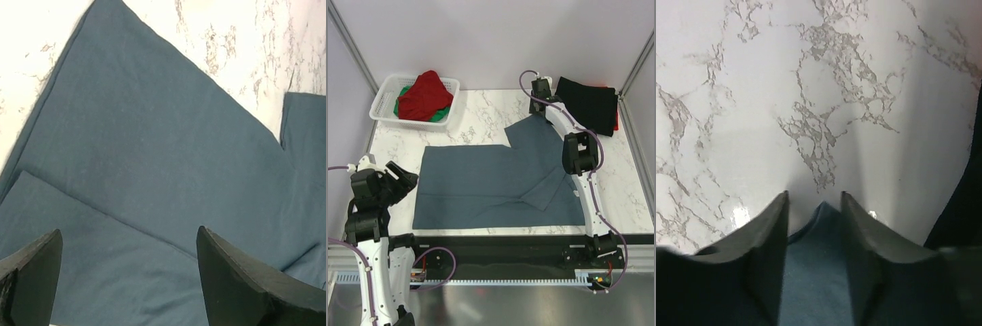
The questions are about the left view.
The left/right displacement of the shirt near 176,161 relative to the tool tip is 2.3 in right.
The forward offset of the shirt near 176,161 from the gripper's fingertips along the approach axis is 8.4 in.
